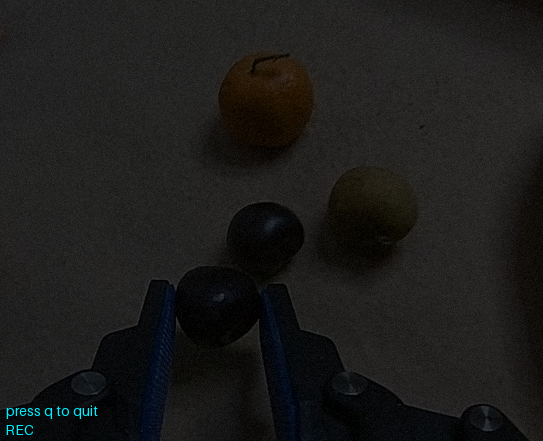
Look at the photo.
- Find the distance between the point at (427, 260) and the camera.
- approx. 14.8 centimeters
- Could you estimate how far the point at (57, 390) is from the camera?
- approx. 7.4 centimeters
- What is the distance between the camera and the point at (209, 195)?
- approx. 17.1 centimeters
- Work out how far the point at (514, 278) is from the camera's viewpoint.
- approx. 14.0 centimeters
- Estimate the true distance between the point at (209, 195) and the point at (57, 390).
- approx. 10.7 centimeters
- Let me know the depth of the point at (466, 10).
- approx. 20.7 centimeters
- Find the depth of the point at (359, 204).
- approx. 13.8 centimeters
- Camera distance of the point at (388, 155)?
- approx. 17.1 centimeters
